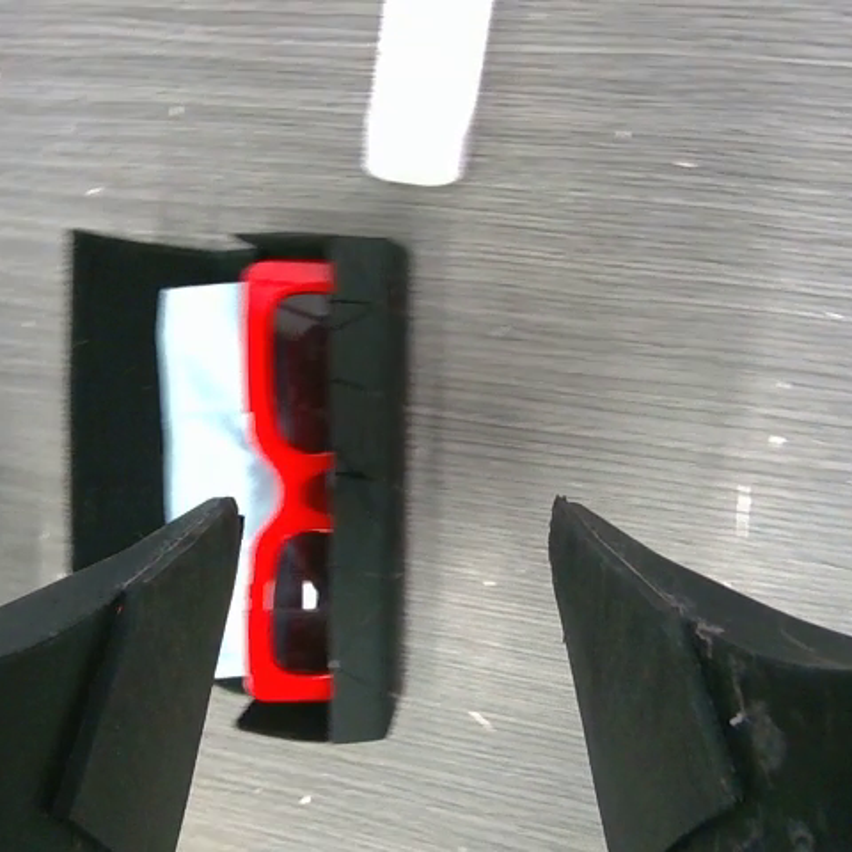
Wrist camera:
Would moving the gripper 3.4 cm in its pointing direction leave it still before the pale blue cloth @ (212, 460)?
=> Yes
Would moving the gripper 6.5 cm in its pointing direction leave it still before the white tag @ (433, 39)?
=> Yes
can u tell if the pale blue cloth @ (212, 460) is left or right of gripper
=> Left
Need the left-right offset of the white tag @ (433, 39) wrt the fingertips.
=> Right 1 cm
